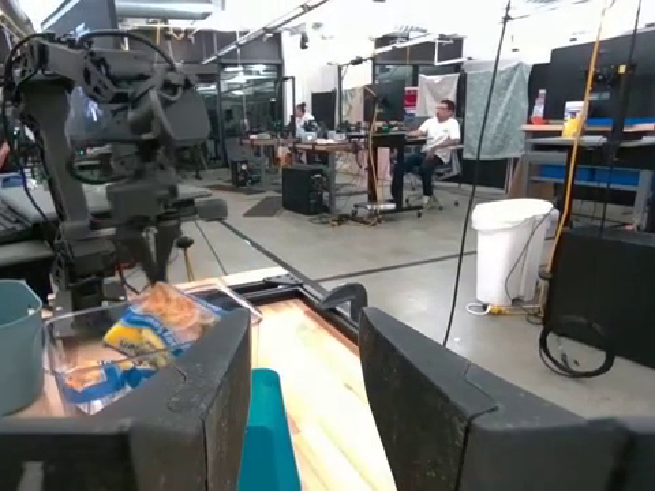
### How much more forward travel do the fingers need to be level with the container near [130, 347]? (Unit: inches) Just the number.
13.2

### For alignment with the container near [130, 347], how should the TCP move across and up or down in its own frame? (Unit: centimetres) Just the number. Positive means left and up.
[16.8, -22.8]

